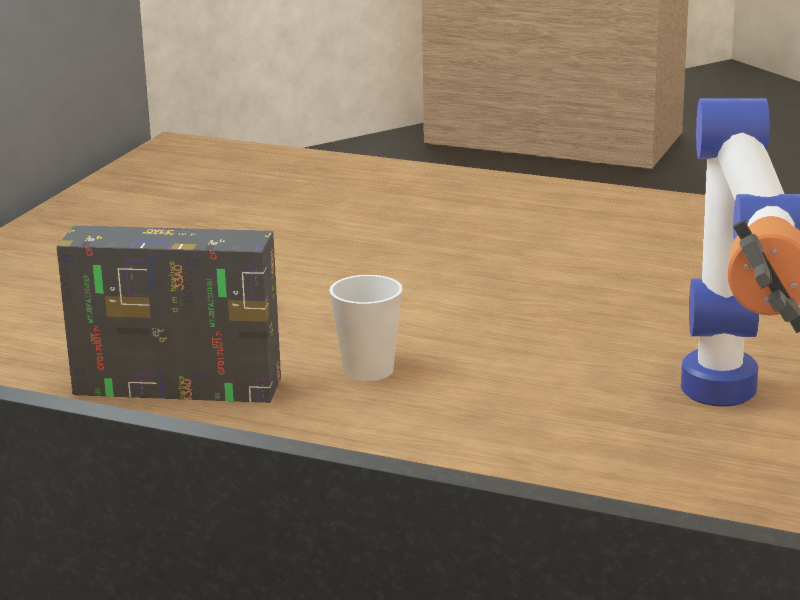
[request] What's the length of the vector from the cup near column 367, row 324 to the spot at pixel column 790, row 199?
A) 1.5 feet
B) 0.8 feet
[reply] A
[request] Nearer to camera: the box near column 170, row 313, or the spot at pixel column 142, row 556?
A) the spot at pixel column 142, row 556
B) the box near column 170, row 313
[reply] A
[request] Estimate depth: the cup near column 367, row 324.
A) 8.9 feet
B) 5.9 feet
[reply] B
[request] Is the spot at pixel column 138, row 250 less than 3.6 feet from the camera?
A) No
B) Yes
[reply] A
